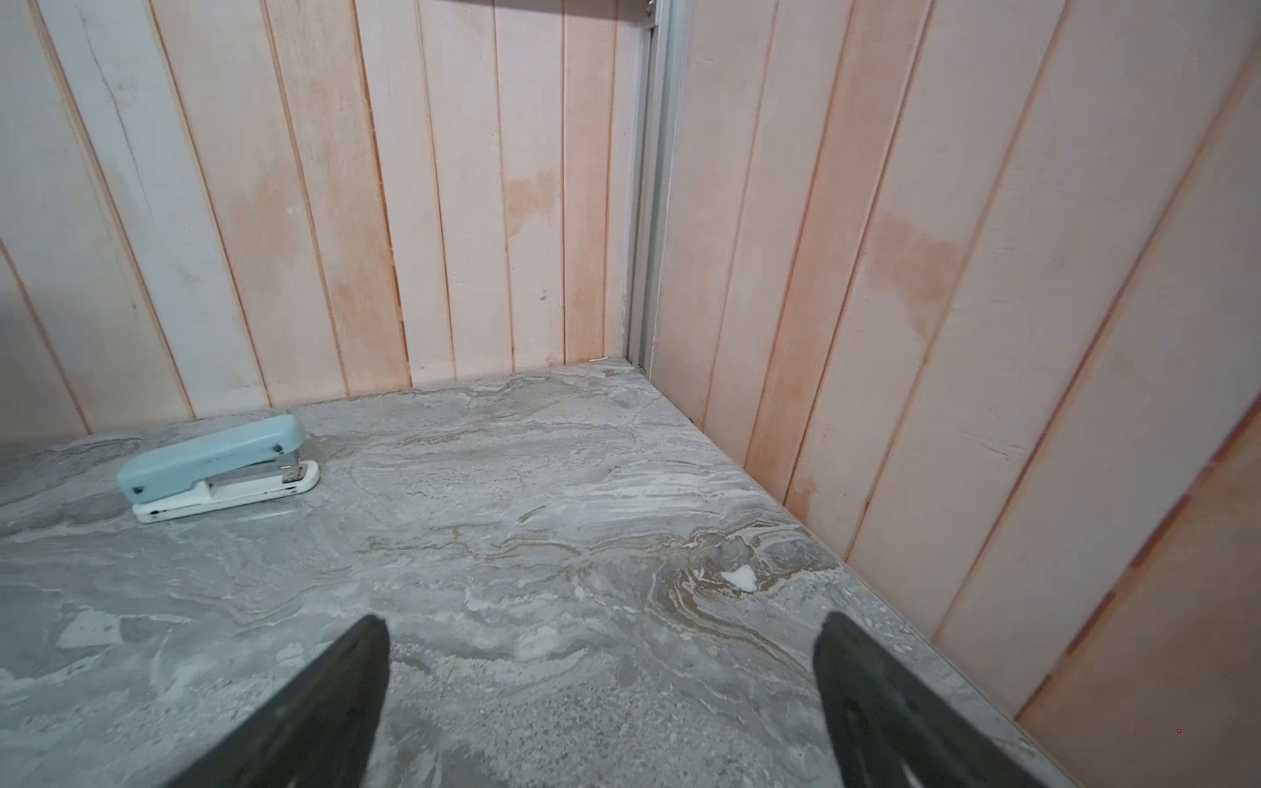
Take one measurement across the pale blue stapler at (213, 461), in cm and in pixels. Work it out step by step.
Actual size: about 4.9 cm
Endpoints: (207, 435), (225, 507)
Size in pixels = sqrt((225 - 207)^2 + (507 - 435)^2) = 74 px
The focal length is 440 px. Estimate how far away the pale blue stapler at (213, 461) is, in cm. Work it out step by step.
Distance from the camera = focal length * actual size / size in pixels = 440 * 4.9 / 74 = 29.1 cm
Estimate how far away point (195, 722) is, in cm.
20.0
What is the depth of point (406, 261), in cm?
46.6
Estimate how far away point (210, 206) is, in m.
0.39
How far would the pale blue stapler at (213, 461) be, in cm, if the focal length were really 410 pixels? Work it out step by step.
Distance from the camera = focal length * actual size / size in pixels = 410 * 4.9 / 74 = 27.1 cm
